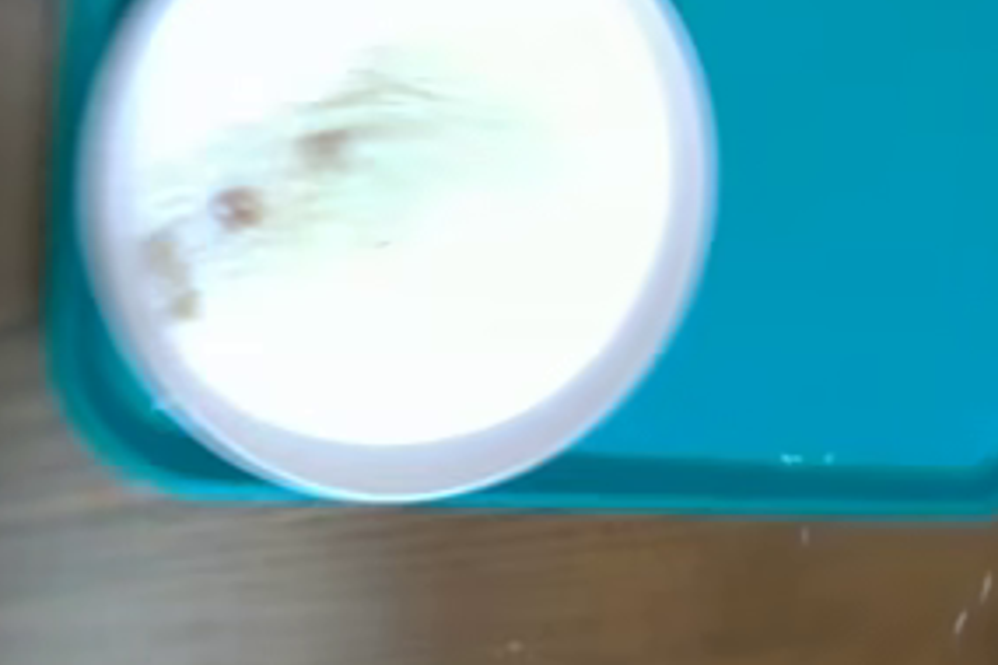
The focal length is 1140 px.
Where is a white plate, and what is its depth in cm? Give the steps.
Position in the image: (425, 386)
Opposite edges: (82, 182), (712, 182)
Size in the image = 712 - 82 = 630 px
True size ≈ 18.9 cm
Depth = focal length × true size / size in the image = 1140 × 18.9 / 630 = 34.2 cm
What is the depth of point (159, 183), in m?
0.312
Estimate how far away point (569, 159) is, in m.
0.359
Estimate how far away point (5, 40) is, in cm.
29.1
